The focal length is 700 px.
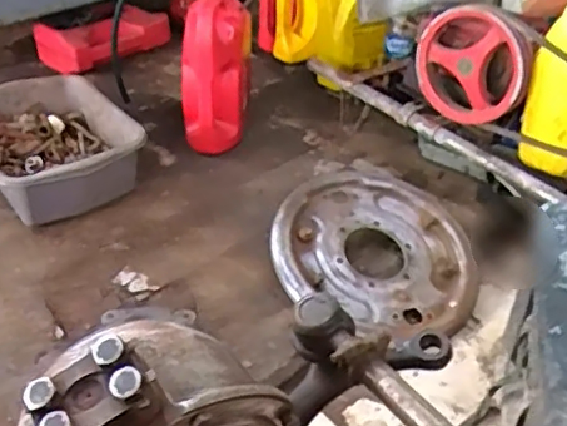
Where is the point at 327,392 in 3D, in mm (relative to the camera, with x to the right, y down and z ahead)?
(33, 138, 557)

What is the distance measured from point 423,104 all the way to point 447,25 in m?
0.154

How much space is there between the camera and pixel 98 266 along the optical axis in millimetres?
1035

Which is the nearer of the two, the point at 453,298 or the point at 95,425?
the point at 95,425

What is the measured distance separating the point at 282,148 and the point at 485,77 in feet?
1.256

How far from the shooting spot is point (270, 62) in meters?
1.483

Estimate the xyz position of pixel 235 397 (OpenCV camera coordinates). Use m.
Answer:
(-0.029, 0.110, 0.427)

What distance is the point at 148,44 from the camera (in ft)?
4.772

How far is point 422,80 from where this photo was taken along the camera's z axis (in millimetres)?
1124

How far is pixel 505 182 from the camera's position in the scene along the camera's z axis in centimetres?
110.4

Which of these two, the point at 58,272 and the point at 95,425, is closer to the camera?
the point at 95,425

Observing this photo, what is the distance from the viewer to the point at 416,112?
1.176m

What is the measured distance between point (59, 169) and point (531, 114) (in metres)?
0.701

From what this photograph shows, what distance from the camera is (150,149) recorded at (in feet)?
4.162

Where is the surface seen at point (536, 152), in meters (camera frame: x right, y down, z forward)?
(0.371, -0.091, 1.076)

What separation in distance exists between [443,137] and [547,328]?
0.491 metres

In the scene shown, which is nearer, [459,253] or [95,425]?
[95,425]

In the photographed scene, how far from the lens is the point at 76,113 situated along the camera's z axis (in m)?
1.232

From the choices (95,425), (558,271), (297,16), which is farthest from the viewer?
(297,16)

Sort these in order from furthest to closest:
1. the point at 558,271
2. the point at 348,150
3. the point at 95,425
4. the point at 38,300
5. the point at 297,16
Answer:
1. the point at 297,16
2. the point at 348,150
3. the point at 38,300
4. the point at 558,271
5. the point at 95,425

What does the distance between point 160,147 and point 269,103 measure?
314 mm

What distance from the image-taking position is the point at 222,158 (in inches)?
49.90

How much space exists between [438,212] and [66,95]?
25.93 inches
